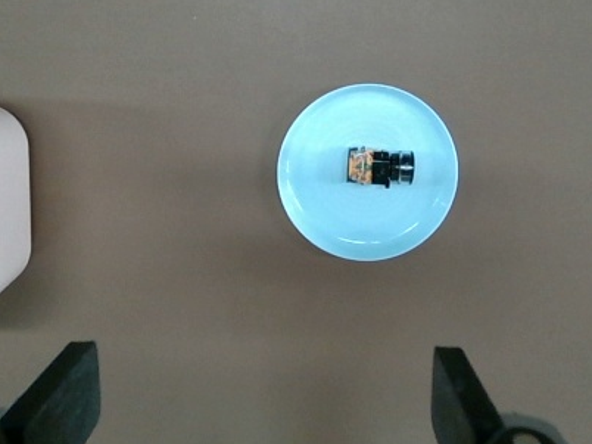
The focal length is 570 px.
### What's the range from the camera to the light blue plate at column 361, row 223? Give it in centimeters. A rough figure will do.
about 61 cm

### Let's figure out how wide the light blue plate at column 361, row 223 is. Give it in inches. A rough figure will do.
about 7 in

